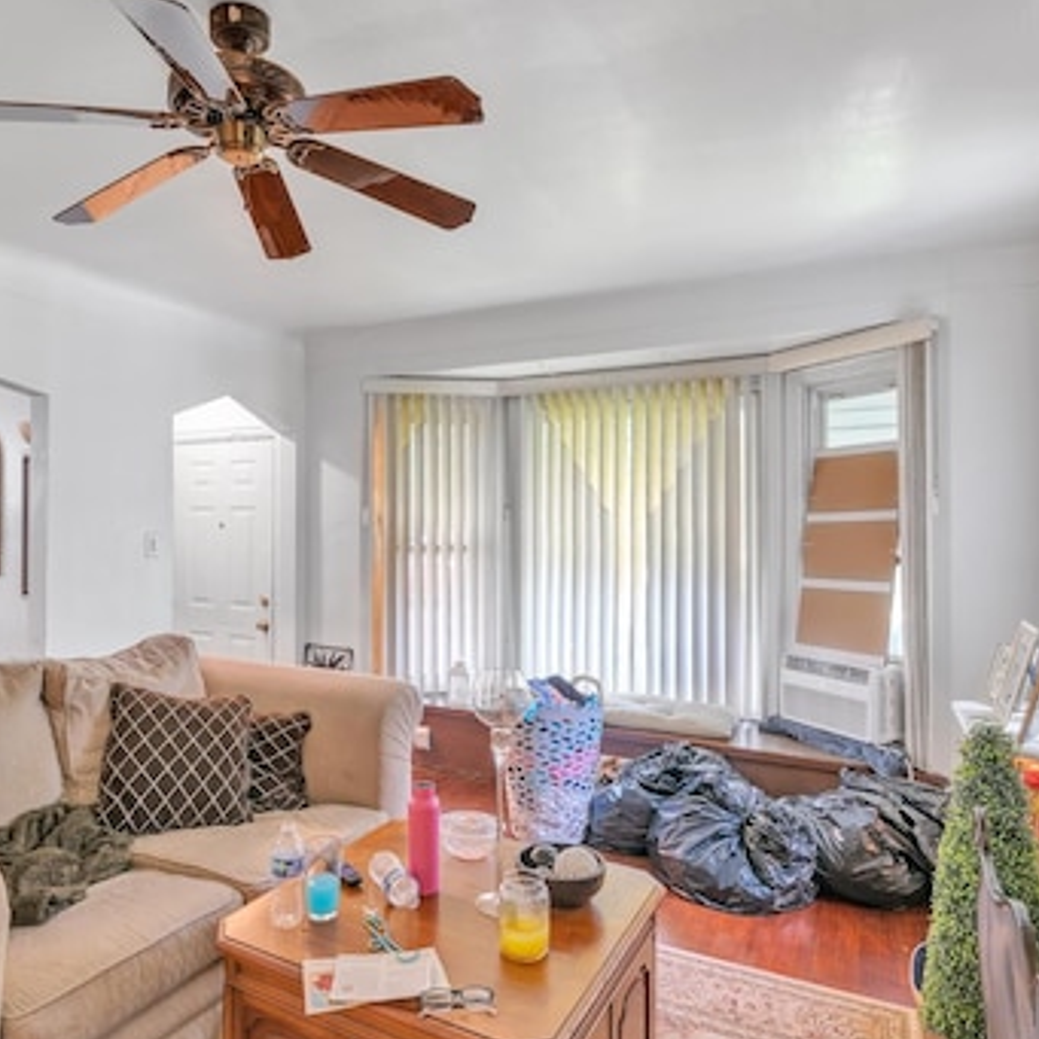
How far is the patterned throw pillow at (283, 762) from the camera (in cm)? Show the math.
Endpoints: (280, 714), (276, 811)
Real size ≈ 31.8 cm
Size in pixels = √((280 − 276)² + (811 − 714)²) = 97 px
Focal length ≈ 840 px
Distance = focal length × real size ÷ size in pixels = 840 × 31.8 ÷ 97 = 275.4 cm
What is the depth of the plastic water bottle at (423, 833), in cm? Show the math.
Endpoints: (423, 780), (422, 900)
Real size ≈ 27.3 cm
Size in pixels = √((423 − 422)² + (900 − 780)²) = 120 px
Distance = focal length × real size ÷ size in pixels = 840 × 27.3 ÷ 120 = 191.1 cm
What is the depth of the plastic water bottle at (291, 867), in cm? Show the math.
Endpoints: (287, 820), (287, 929)
Real size ≈ 24.0 cm
Size in pixels = 929 − 820 = 109 px
Distance = focal length × real size ÷ size in pixels = 840 × 24.0 ÷ 109 = 185.0 cm
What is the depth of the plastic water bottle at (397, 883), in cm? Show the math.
Endpoints: (373, 853), (415, 908)
Real size ≈ 15.5 cm
Size in pixels = √((415 − 373)² + (908 − 853)²) = 69 px
Distance = focal length × real size ÷ size in pixels = 840 × 15.5 ÷ 69 = 188.7 cm
